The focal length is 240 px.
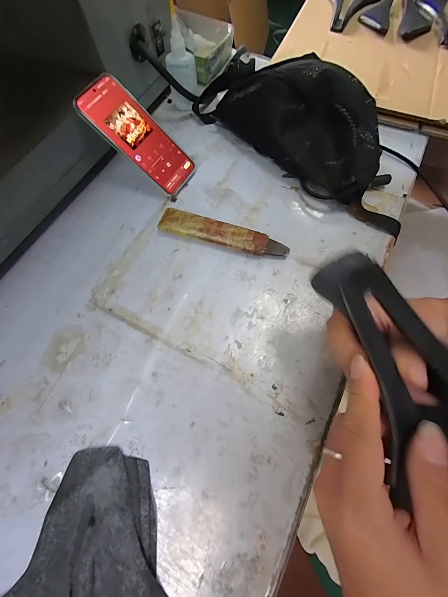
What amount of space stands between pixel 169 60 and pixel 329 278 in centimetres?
45.2

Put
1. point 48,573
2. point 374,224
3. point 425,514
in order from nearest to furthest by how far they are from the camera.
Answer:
point 425,514 → point 48,573 → point 374,224

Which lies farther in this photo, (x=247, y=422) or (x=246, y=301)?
(x=246, y=301)

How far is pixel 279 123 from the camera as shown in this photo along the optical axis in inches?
13.72

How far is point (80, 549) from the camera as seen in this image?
224 millimetres

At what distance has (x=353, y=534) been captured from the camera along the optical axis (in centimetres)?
13.8

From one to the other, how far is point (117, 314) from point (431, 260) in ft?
3.084

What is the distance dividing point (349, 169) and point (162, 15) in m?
0.375

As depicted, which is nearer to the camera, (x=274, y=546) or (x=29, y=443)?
(x=274, y=546)

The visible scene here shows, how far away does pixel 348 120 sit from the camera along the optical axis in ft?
1.052

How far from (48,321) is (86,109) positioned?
0.286 meters

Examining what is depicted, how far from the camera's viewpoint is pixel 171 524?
0.237m

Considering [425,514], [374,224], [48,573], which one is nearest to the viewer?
[425,514]

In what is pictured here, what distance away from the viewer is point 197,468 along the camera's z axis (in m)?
0.258

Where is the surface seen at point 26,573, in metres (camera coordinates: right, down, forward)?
(-0.186, 0.259, 0.223)

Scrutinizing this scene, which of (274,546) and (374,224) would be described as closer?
(274,546)

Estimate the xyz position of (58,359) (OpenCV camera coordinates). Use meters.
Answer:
(-0.207, 0.076, 0.295)

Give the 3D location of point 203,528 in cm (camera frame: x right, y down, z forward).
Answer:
(-2.0, 23.0, 23.7)

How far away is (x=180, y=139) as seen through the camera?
1.369 feet

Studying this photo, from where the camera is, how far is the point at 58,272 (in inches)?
13.29

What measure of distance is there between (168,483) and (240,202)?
37.6cm

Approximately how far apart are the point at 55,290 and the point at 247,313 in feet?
0.875

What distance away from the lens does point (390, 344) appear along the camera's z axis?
0.166 m
